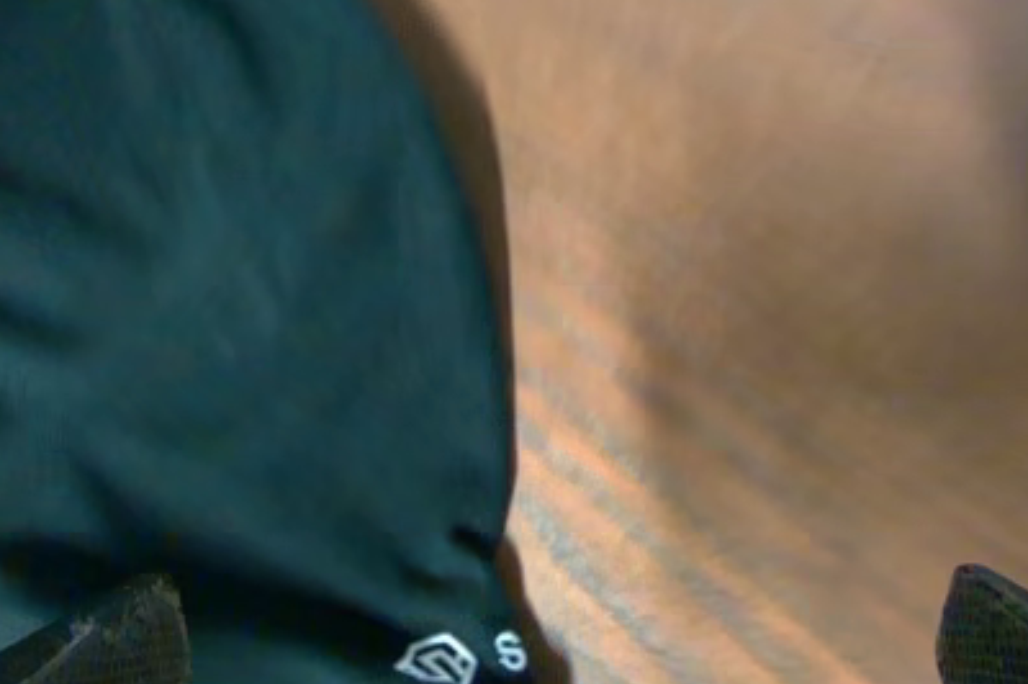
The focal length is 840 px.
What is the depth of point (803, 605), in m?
0.207
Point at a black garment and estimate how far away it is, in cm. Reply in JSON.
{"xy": [119, 340], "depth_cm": 22.6}
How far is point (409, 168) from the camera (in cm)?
21.9
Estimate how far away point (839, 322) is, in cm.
21.8
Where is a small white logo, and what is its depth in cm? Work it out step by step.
Pixel: (440, 662)
Opposite edges: (410, 645), (475, 678)
Apparent size = √((475 − 410)² + (678 − 645)²) = 73 px
Real size ≈ 1.8 cm
Depth = focal length × real size ÷ apparent size = 840 × 1.8 ÷ 73 = 20.7 cm
